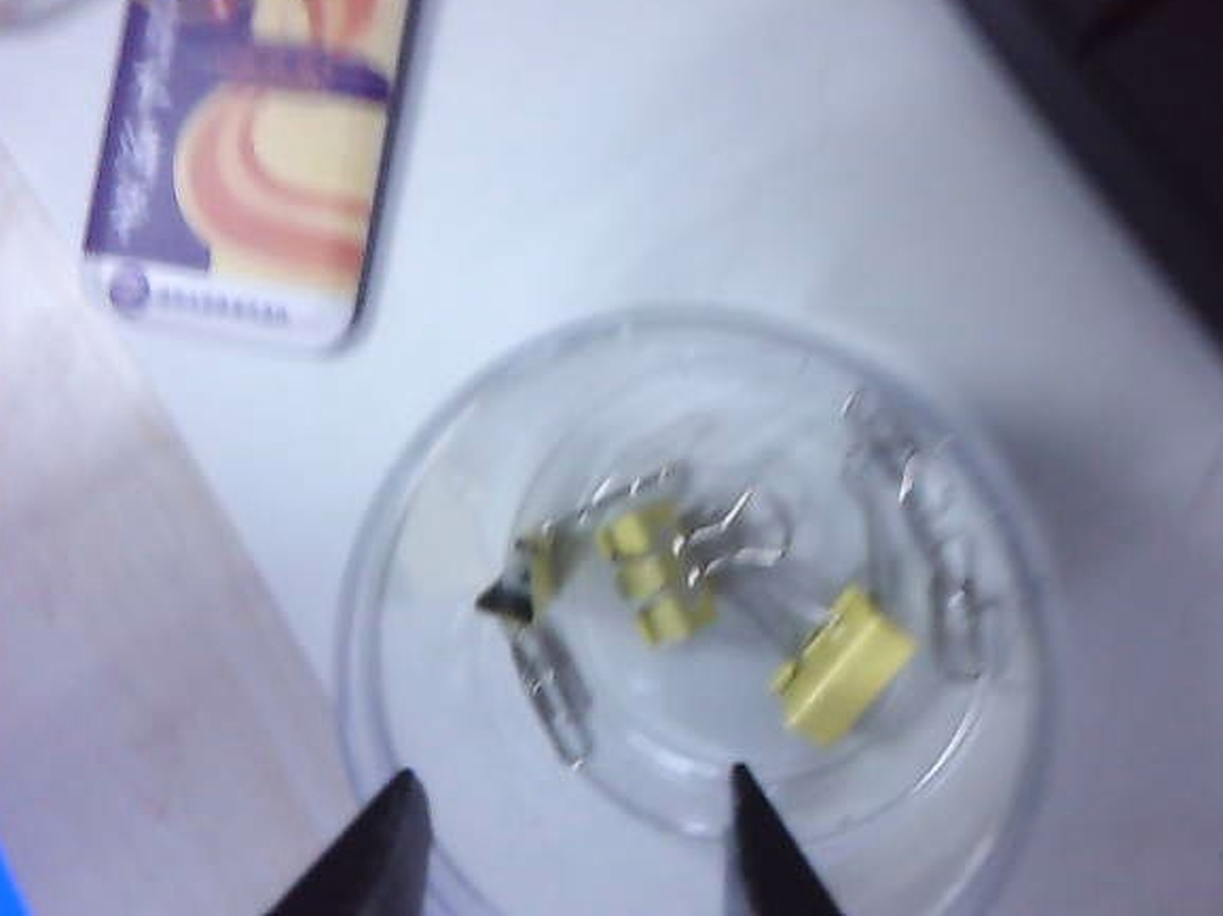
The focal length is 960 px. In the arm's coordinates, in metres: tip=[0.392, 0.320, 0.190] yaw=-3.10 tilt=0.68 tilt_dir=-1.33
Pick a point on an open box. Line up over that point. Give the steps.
Open box: pixel (432, 477)
Going straight down, the gripper lands at: (711, 646)
Gap right in the picture ≈ -0.061 m
Gap up in the picture ≈ 0.033 m
Picture right, in the arm's axes = (cos(yaw), sin(yaw)) = (cos(-3.10), sin(-3.10)) = (-0.999, -0.042)
Picture up, in the arm's axes = (-sin(yaw), cos(yaw)) = (0.042, -0.999)
Move = gap right · picture right + gap up · picture up = -0.061 · (-0.999, -0.042) + 0.033 · (0.042, -0.999) = (0.062, -0.030) m
Goal = tip + move = (0.392, 0.320) + (0.062, -0.030) = (0.454, 0.290) m
Distance to move = √(0.062² + (-0.030)²) = 0.069 m
Already lined up (within 0.02 m)? 0.069 ≥ 0.02, so no
